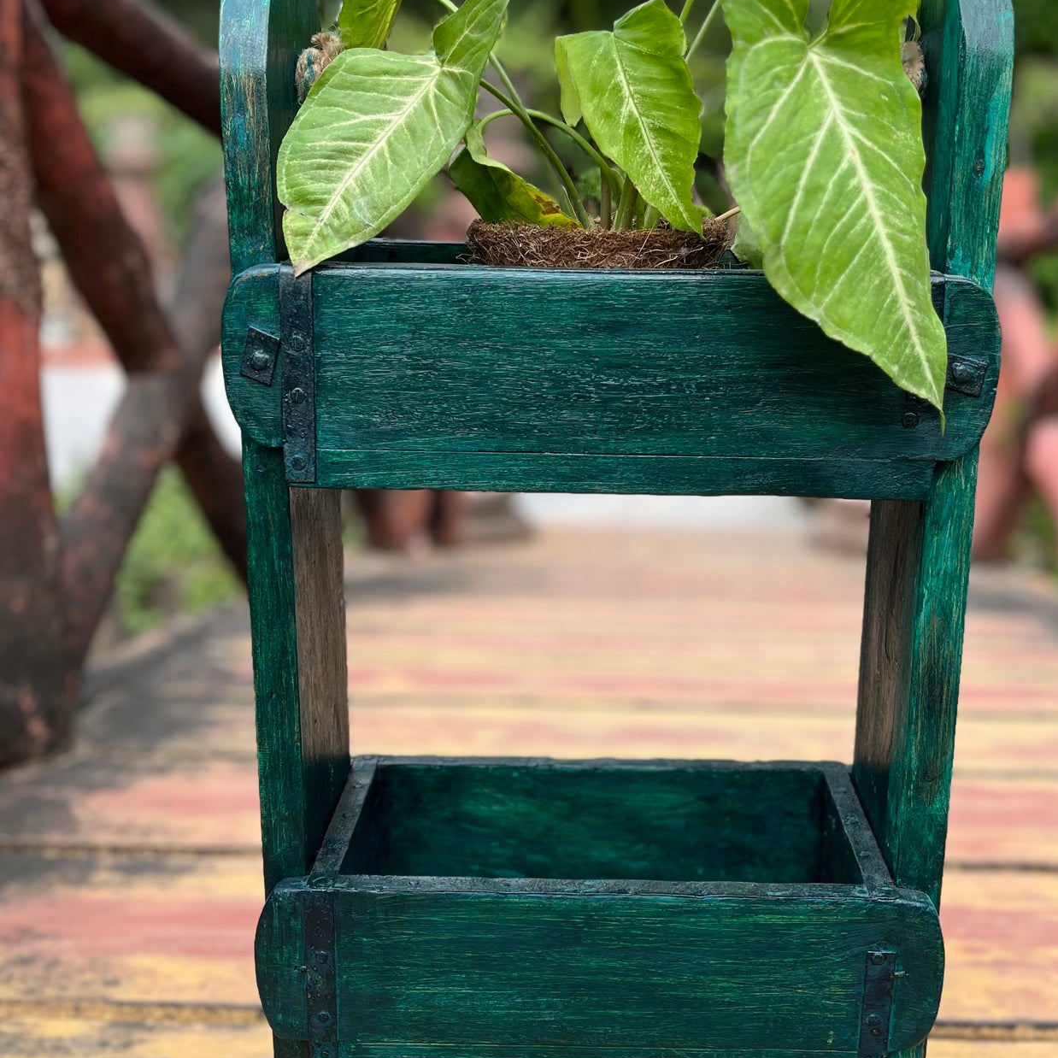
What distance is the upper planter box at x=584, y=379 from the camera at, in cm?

96.0 centimeters.

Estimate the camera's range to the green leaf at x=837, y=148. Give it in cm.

91.2 centimeters.

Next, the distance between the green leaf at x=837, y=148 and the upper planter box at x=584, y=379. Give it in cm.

15.8 centimeters.

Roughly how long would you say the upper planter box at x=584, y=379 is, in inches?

14.1 inches.

